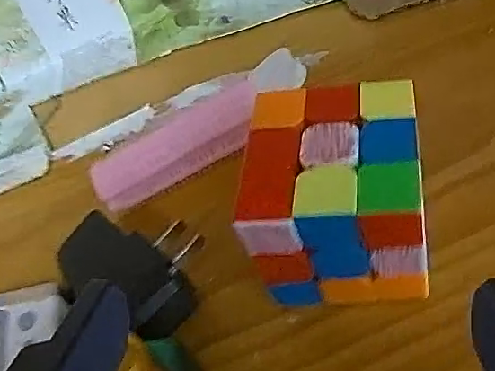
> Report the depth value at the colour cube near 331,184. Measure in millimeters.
about 156 mm
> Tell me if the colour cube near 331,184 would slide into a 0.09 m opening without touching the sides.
yes
